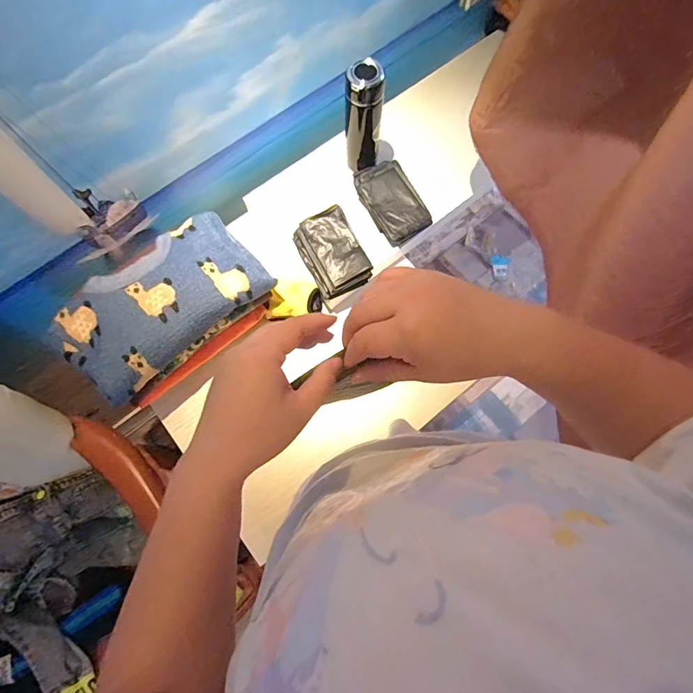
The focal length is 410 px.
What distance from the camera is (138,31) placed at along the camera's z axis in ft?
1.751

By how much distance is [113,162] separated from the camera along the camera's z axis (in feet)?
2.169

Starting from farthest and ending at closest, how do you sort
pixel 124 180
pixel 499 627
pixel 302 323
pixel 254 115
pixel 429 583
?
pixel 254 115 → pixel 124 180 → pixel 302 323 → pixel 429 583 → pixel 499 627

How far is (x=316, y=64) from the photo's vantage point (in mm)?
773

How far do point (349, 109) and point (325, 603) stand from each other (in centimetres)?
76.0

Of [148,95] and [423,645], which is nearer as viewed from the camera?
[423,645]

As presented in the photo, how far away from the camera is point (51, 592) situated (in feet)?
2.697

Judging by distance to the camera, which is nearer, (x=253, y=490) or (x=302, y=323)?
(x=302, y=323)

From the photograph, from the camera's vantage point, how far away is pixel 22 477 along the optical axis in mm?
768

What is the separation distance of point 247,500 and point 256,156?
0.667 m

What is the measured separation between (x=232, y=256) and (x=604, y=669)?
2.240 ft

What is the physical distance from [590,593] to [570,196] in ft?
2.189

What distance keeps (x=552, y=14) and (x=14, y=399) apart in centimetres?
95.4

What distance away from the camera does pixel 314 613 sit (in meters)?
0.221

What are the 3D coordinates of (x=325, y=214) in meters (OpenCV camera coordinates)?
(-0.039, -0.253, 0.781)

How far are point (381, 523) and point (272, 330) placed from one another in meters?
0.152

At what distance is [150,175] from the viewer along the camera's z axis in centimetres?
72.3

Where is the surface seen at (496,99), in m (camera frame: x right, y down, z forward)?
(0.231, -0.383, 0.632)

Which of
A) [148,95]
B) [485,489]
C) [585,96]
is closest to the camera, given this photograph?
[485,489]

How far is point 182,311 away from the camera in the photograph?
660 millimetres

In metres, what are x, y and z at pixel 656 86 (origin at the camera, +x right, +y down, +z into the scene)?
(0.366, -0.307, 0.483)

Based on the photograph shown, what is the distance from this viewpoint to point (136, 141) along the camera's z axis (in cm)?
65.6

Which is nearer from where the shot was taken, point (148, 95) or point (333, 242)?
point (148, 95)
